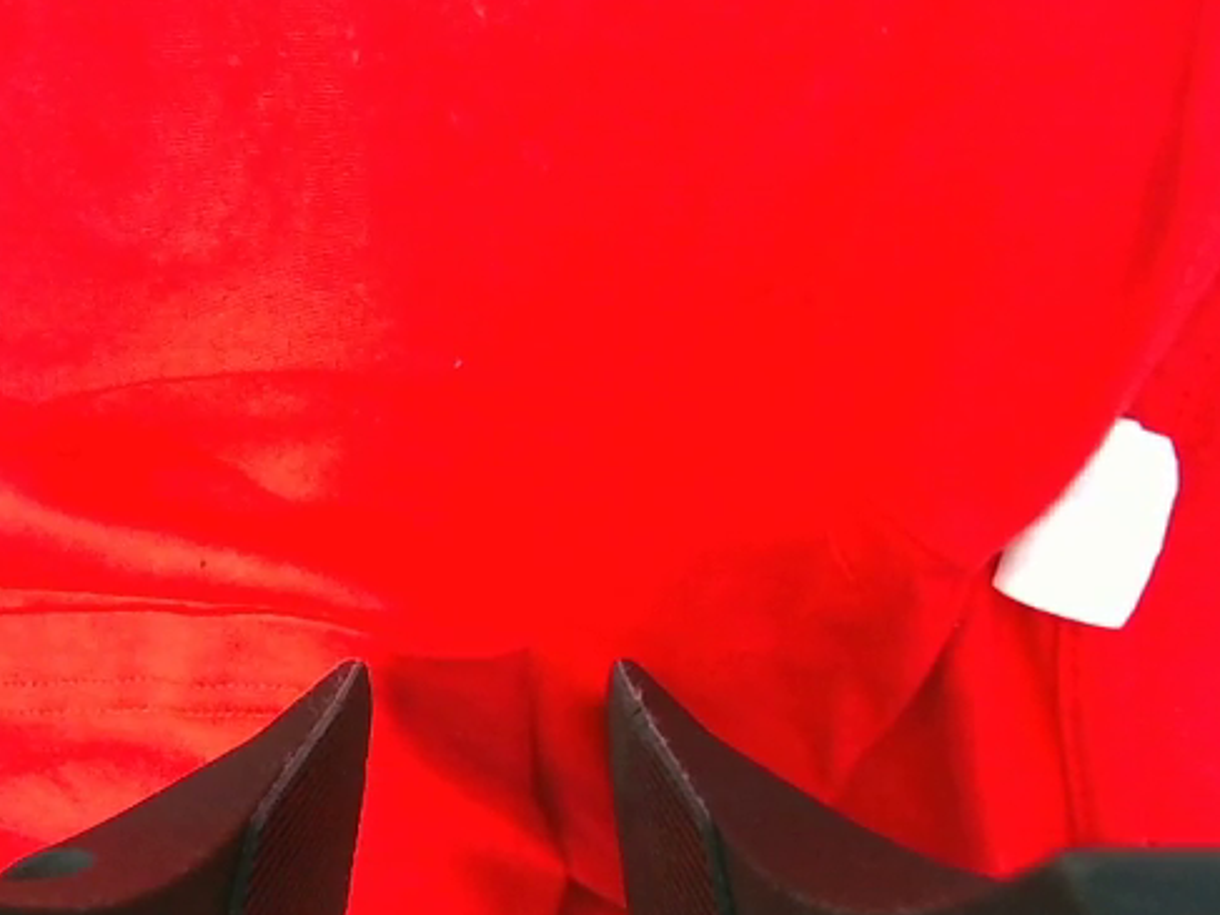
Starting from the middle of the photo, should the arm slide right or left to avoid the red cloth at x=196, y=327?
right
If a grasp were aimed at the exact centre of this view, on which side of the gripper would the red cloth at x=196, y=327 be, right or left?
left
